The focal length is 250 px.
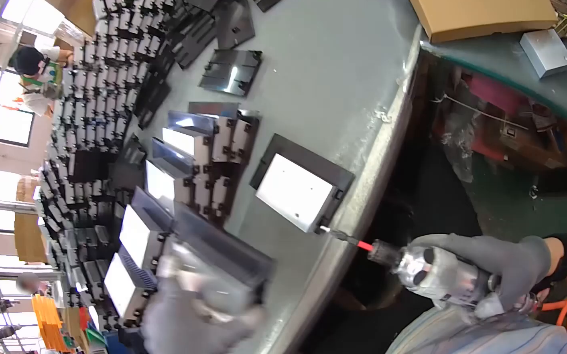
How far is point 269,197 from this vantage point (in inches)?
12.12

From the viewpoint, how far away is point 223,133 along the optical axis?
324 mm

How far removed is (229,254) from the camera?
20.5 centimetres

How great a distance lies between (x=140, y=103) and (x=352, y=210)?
0.590 meters

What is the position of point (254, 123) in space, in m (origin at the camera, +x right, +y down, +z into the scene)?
(-0.044, -0.080, 0.362)

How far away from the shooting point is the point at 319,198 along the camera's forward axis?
0.896ft

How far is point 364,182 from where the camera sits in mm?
294

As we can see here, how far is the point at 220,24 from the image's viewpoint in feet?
1.432

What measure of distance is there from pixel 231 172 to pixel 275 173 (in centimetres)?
9.0

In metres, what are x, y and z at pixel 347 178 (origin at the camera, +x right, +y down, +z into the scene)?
(0.077, 0.001, 0.291)

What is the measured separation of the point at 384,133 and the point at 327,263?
0.182 metres

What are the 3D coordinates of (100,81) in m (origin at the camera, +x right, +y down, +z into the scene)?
(-0.470, -0.244, 0.469)

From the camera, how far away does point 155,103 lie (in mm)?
517

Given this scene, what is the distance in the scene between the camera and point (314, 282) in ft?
1.014

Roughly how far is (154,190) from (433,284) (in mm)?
355

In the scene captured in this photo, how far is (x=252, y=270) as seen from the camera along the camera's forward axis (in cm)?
20.0

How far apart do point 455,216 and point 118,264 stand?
64.2 cm
